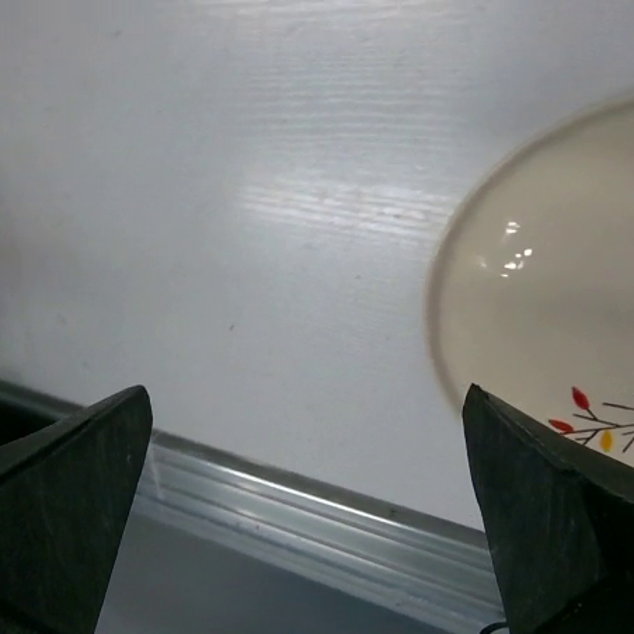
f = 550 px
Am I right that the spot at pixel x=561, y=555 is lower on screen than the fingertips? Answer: Yes
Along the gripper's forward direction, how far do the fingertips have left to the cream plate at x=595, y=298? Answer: 94 mm
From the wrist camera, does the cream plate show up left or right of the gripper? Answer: Right
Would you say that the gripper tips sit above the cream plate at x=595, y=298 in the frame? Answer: No
